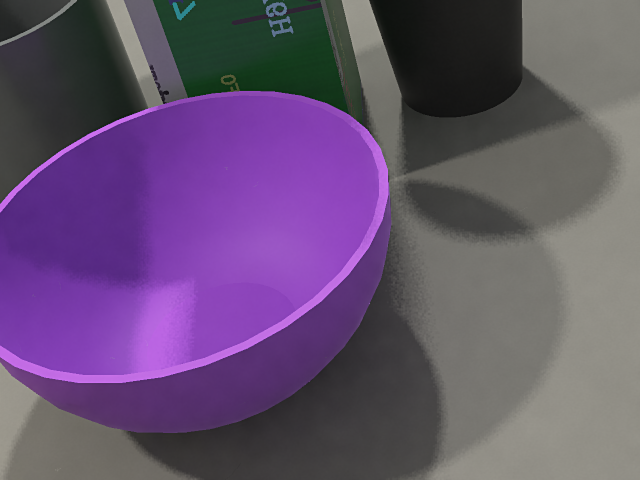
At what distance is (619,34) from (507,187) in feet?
0.367

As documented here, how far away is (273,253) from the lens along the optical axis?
0.417 m

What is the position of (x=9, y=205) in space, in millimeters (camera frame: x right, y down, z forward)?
(-109, -12, 387)

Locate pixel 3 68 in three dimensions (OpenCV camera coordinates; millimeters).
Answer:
(-123, -67, 429)

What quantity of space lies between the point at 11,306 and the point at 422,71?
7.56 inches

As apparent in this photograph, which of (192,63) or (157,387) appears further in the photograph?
(192,63)

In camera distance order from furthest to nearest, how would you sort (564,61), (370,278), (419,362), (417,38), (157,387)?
(564,61), (417,38), (419,362), (370,278), (157,387)

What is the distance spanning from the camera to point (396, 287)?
1.309 ft

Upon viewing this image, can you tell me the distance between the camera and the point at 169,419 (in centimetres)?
32.2

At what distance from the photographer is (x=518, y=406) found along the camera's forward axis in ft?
1.134

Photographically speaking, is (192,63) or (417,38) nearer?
(192,63)

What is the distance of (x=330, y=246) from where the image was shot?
0.400 meters

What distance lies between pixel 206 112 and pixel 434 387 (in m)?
0.135

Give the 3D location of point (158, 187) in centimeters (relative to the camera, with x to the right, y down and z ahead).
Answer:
(-6.2, -2.0, 42.3)

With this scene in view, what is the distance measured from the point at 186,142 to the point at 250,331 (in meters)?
0.079

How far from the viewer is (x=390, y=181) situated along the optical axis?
447mm

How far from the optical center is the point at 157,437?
14.58 inches

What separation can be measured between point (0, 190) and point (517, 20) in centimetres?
22.8

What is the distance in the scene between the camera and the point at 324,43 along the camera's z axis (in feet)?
1.329

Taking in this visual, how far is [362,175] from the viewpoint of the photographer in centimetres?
38.0

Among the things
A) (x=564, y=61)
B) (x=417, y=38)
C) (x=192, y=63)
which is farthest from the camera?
(x=564, y=61)

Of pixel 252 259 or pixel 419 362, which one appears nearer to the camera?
pixel 419 362

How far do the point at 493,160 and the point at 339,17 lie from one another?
0.087 m
